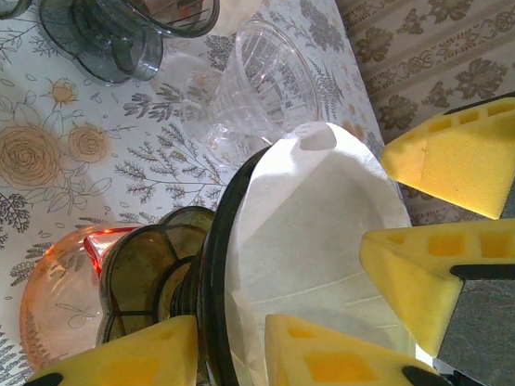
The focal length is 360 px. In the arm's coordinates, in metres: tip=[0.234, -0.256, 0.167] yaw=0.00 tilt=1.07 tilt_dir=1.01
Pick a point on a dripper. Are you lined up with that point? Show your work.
Dripper: at (212, 283)
Going straight down, the gripper lands at: (230, 331)
Gap right in the image ≈ -0.011 m
Gap up in the image ≈ 0.010 m
Image right, in the arm's axes = (cos(yaw), sin(yaw)) = (cos(0.00), sin(0.00)) = (1.000, 0.000)
Image up, in the arm's axes = (-sin(yaw), cos(yaw)) = (0.000, 1.000)
Move = gap right * image right + gap up * image up = -0.011 * (1.000, 0.000) + 0.010 * (0.000, 1.000) = (-0.011, 0.010) m
New position = tip + move = (0.234, -0.256) + (-0.011, 0.010) = (0.223, -0.246) m
Length of the move = sqrt((-0.011)^2 + 0.010^2) = 0.015 m
Lined up (within 0.02 m)? 0.015 < 0.02, so yes
